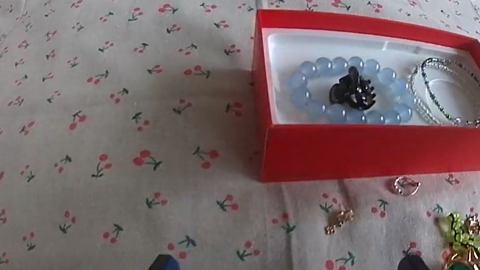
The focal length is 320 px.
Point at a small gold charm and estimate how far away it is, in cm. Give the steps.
Pixel: (344, 215)
Edges: (324, 230), (352, 210)
Span in the image = √((352 − 324)² + (230 − 210)²) = 34 px
Actual span ≈ 2.0 cm
Depth = focal length × actual span ÷ span in the image = 320 × 2.0 ÷ 34 = 18.8 cm
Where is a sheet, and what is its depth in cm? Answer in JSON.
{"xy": [74, 129], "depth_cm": 17.8}
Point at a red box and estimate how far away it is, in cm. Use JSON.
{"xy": [313, 150], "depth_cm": 16.2}
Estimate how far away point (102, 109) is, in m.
0.188
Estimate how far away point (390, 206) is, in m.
0.190
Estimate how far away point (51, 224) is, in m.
0.150
